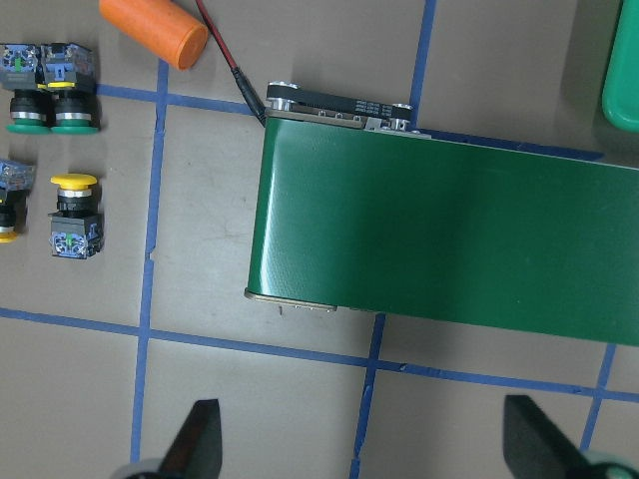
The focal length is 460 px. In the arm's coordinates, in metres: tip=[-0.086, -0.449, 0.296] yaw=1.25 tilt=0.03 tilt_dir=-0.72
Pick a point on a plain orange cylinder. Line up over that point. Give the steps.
Plain orange cylinder: pixel (156, 24)
Spot straight below the gripper: (342, 270)
Gap right in the picture ≈ -0.153 m
Gap up in the picture ≈ 0.209 m
Picture right, in the arm's axes = (cos(yaw), sin(yaw)) = (cos(1.25), sin(1.25)) = (0.315, 0.949)
Picture up, in the arm's axes = (-sin(yaw), cos(yaw)) = (-0.949, 0.315)
Move = gap right * picture right + gap up * picture up = -0.153 * (0.315, 0.949) + 0.209 * (-0.949, 0.315) = (-0.247, -0.079) m
Goal = tip + move = (-0.086, -0.449) + (-0.247, -0.079) = (-0.333, -0.528) m
Distance to move = sqrt((-0.247)^2 + (-0.079)^2) = 0.259 m
Lined up before the move (within 0.02 m)? 0.259 >= 0.02, so no
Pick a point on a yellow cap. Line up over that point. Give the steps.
Yellow cap: pixel (76, 182)
Spot straight below the gripper: (342, 270)
Gap right in the picture ≈ -0.244 m
Gap up in the picture ≈ 0.078 m
Picture right, in the arm's axes = (cos(yaw), sin(yaw)) = (cos(1.25), sin(1.25)) = (0.315, 0.949)
Picture up, in the arm's axes = (-sin(yaw), cos(yaw)) = (-0.949, 0.315)
Move = gap right * picture right + gap up * picture up = -0.244 * (0.315, 0.949) + 0.078 * (-0.949, 0.315) = (-0.151, -0.207) m
Goal = tip + move = (-0.086, -0.449) + (-0.151, -0.207) = (-0.237, -0.656) m
Distance to move = sqrt((-0.151)^2 + (-0.207)^2) = 0.256 m
Lined up before the move (within 0.02 m)? 0.256 >= 0.02, so no
